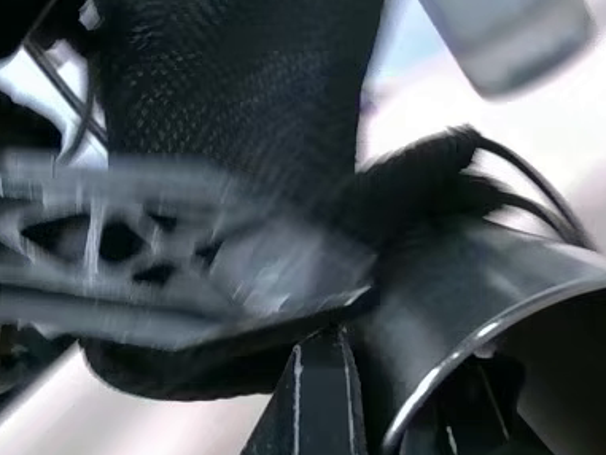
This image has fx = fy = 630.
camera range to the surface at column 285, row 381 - 7.2 centimeters
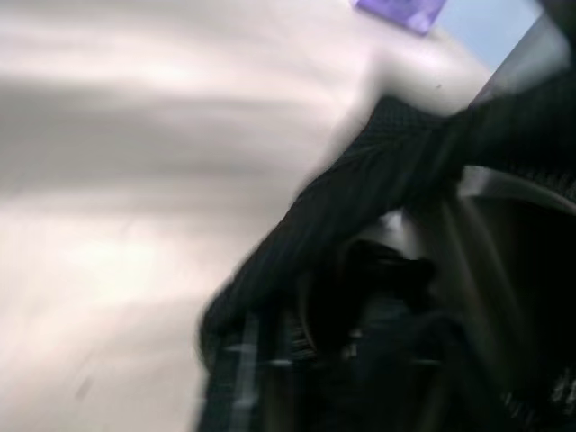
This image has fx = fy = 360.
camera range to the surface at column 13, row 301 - 10.9 centimeters
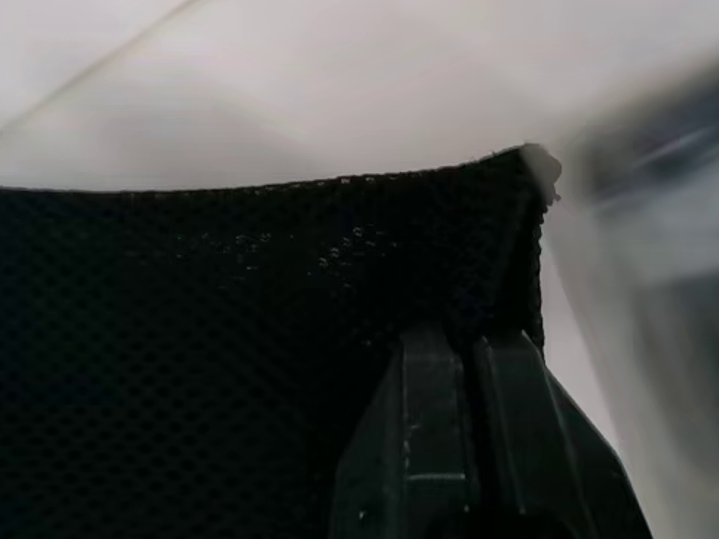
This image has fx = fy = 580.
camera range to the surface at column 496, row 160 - 10.6 centimeters
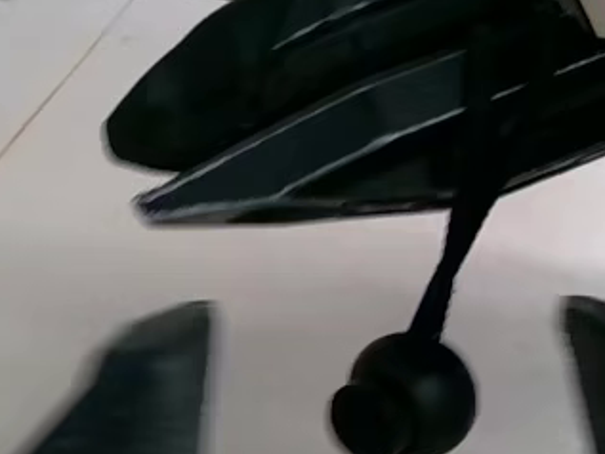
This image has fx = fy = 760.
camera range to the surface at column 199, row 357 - 9.2 centimeters
